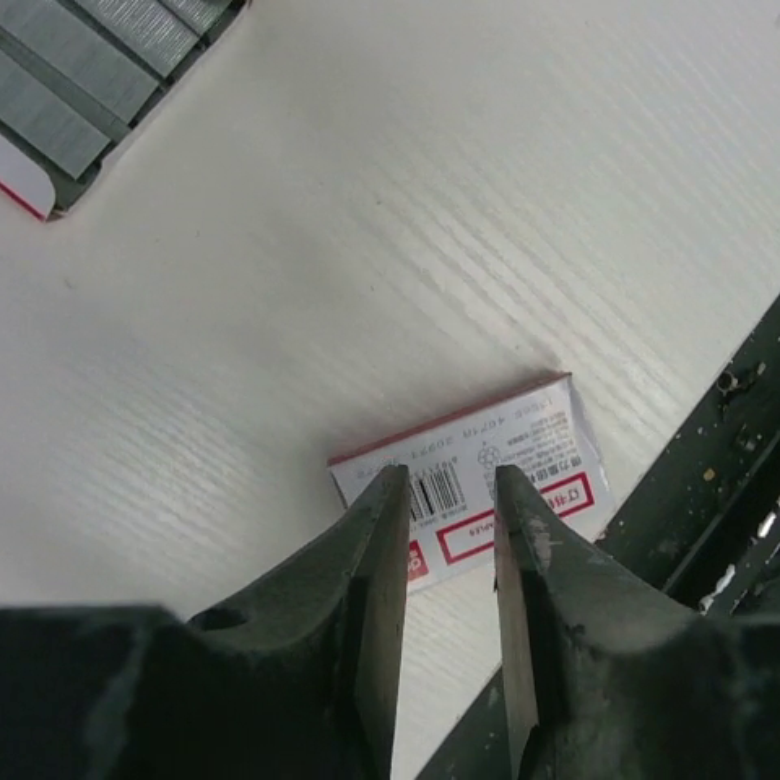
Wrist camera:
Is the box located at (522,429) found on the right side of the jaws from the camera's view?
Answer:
yes
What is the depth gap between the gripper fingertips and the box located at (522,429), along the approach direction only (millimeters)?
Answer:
Something like 28 millimeters.
